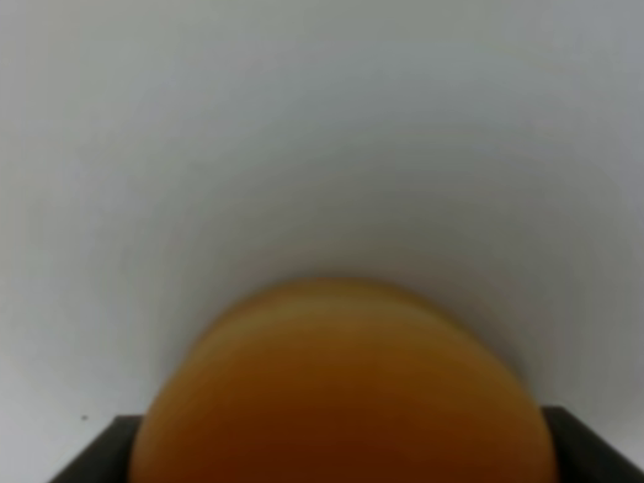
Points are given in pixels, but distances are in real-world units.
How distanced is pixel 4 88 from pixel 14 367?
0.05 m

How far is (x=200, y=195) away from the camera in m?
0.12

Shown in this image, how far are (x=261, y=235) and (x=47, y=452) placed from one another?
0.153 feet

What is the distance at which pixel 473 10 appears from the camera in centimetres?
11.4

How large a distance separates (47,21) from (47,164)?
2.2 cm

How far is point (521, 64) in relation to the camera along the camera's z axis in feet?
0.38

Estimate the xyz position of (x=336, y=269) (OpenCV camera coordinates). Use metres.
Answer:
(0.003, 0.005, 0.126)

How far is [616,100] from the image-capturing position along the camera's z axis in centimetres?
11.7

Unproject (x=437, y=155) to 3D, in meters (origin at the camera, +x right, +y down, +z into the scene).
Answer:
(0.019, -0.014, 0.120)

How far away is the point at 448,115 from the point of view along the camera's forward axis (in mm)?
118

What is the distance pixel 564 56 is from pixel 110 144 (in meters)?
0.07

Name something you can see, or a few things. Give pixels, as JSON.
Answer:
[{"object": "fruit", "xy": [341, 430]}]

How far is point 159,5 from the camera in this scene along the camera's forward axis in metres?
0.12

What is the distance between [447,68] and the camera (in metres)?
0.12

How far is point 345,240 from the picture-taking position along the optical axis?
124mm
